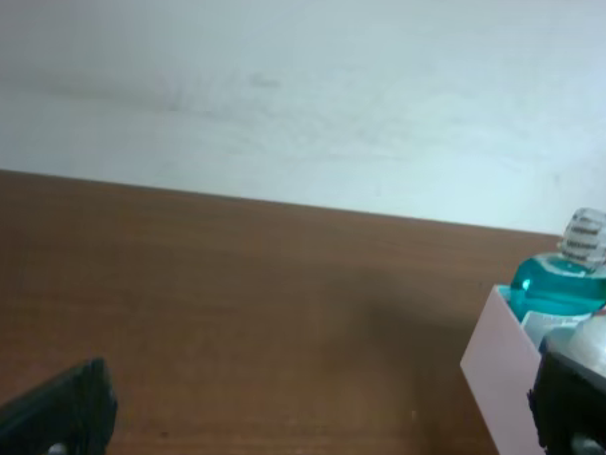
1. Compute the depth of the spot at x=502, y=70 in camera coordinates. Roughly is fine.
56 centimetres.
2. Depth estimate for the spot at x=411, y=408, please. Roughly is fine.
35 centimetres.
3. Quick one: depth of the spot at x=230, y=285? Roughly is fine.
46 centimetres.
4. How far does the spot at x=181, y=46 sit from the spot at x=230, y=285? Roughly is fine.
31 centimetres.
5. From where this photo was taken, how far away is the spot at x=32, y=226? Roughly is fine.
51 centimetres.
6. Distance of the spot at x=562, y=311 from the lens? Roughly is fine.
32 centimetres.
